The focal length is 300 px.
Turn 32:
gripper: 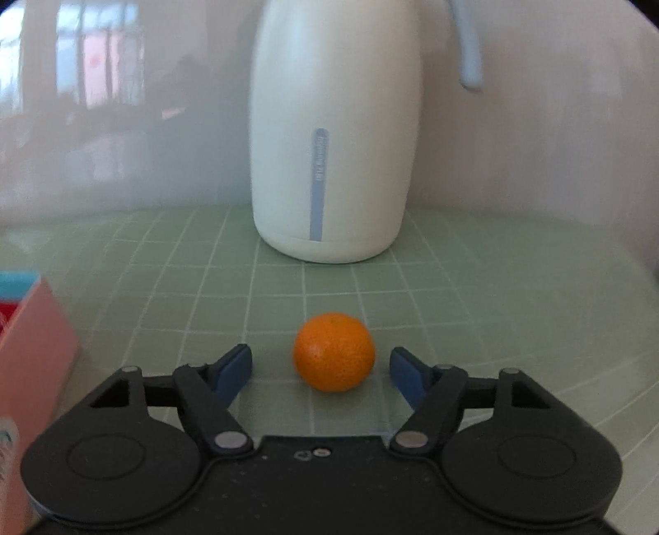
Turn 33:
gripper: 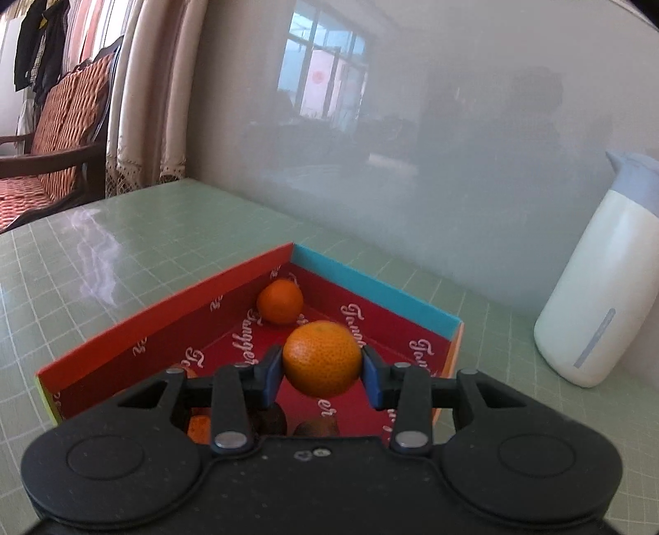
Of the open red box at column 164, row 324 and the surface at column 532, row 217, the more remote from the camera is the surface at column 532, row 217.
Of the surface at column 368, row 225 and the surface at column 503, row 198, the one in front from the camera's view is the surface at column 503, row 198.
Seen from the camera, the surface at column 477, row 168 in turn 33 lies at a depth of 35 centimeters.
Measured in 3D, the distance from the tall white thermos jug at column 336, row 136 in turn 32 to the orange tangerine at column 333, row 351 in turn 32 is 14 centimeters.
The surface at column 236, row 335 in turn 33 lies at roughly 24 centimeters from the camera.
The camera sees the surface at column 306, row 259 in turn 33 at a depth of 28 centimeters.
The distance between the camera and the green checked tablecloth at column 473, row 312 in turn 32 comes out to 20 centimeters.
